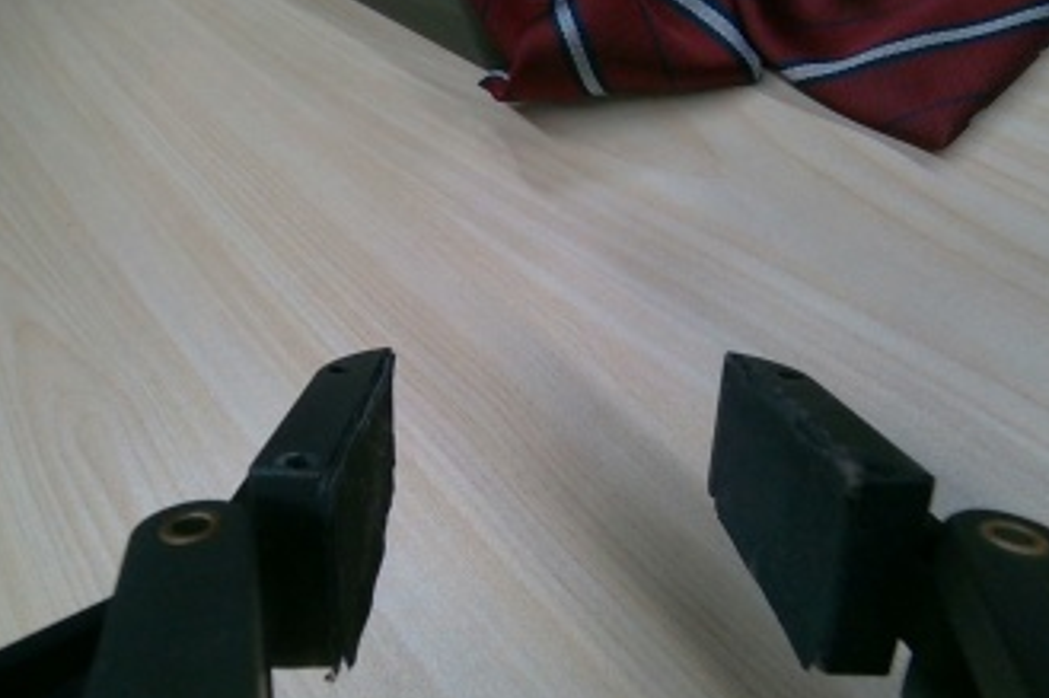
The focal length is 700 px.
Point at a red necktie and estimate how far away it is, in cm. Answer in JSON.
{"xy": [903, 43], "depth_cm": 16.3}
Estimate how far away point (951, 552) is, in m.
0.064
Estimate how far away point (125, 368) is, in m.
0.206
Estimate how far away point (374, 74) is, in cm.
22.4
